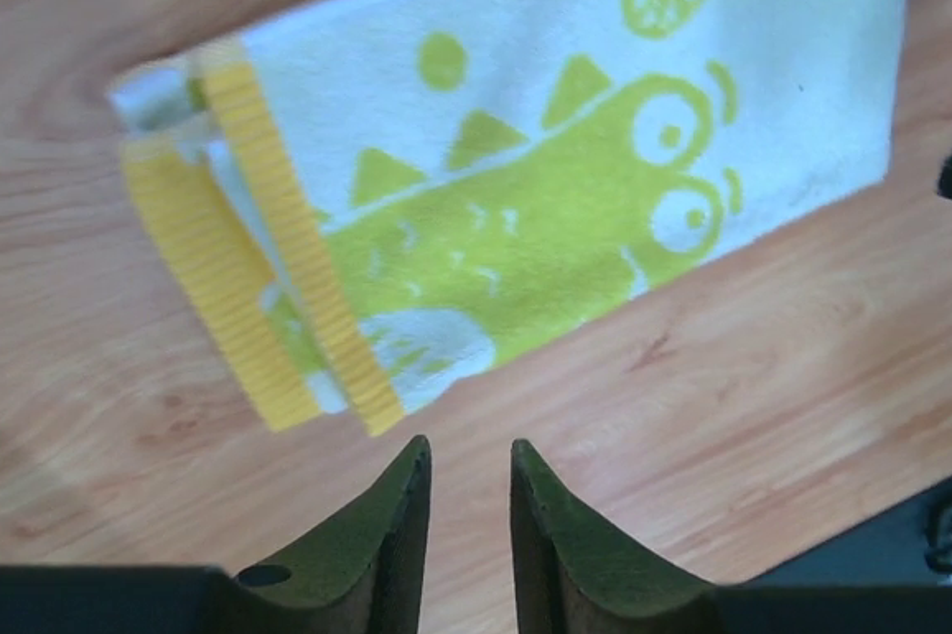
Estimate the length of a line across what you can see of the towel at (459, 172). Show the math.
Real size ≈ 25.9 cm
Edges: (180, 280), (903, 2)
Size in the image = √((903 - 180)² + (280 - 2)²) = 775 px
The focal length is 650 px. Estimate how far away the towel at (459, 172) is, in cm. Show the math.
Distance from the camera = focal length × real size / size in the image = 650 × 25.9 / 775 = 21.7 cm
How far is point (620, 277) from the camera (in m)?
0.241
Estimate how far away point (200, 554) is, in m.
0.267
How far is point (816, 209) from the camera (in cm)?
27.0
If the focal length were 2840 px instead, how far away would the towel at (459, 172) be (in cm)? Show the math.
Distance from the camera = focal length × real size / size in the image = 2840 × 25.9 / 775 = 94.9 cm
